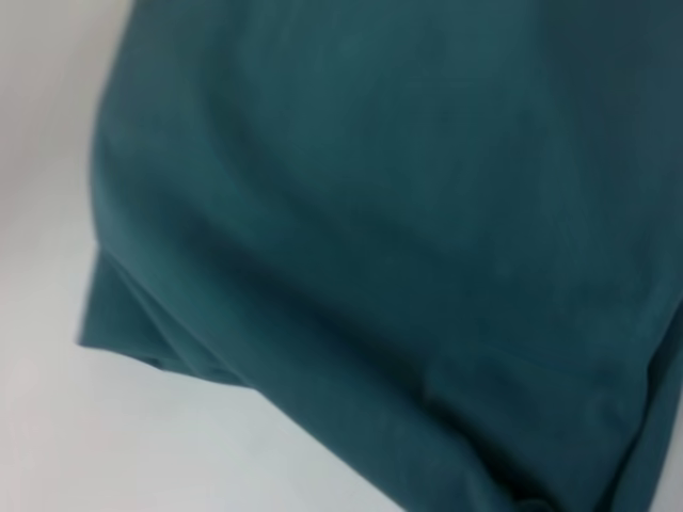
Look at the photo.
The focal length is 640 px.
Which one's nearer, the surface at (x=81, y=153) or the surface at (x=663, y=91)?

The surface at (x=663, y=91).

Let me check the distance from the surface at (x=58, y=397) to the surface at (x=51, y=328). Answer in centimeters. A rough figure will do.

About 4 centimetres.

Depth to the surface at (x=58, y=397), please. Answer in centimeters. A rough figure will do.

About 32 centimetres.

Report the depth value at the surface at (x=56, y=219). Answer in centimeters. A rough figure will do.

About 35 centimetres.

Guess how far the surface at (x=88, y=282) is from the lens. Answer in centimeters. A rough figure will do.

About 33 centimetres.

Taking 60 centimetres as the threshold, is the surface at (x=80, y=150) beyond it from the camera? Answer yes or no.

No.

Depth to the surface at (x=51, y=328), please. Answer in centimeters. A rough figure will do.

About 33 centimetres.

